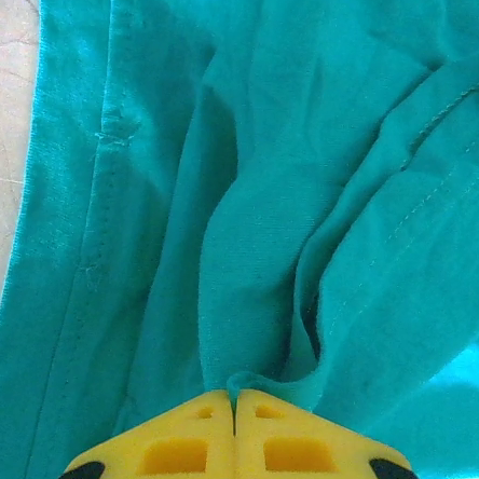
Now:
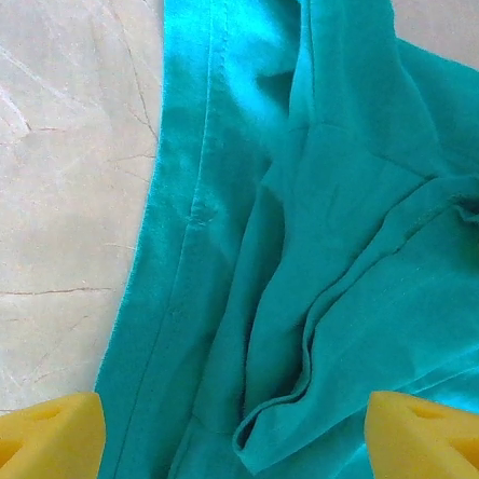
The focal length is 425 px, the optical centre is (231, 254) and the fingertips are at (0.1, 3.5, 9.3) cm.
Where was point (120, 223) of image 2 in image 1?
out of view
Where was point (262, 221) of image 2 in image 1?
[207, 137]
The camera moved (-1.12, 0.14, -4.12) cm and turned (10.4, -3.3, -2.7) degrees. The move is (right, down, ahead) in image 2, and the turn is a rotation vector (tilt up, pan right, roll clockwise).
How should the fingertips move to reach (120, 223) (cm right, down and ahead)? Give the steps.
In image 1: out of view, so can't triangulate
Estimated depth ≈ 15.0 cm
Right of the camera = (x − centre x) × depth / focal length = (120 − 231) × 15.0 / 425 = -3.9 cm
Down from the camera = (y − centre y) × depth / focal length = (223 − 254) × 15.0 / 425 = -1.1 cm
From the fingertips = (right, down, depth) − fingertips = (-3.9, -1.1, 15.0) − (0.1, 3.5, 9.3) = (-4.0, -4.6, 5.7) cm
Between the fingers? no
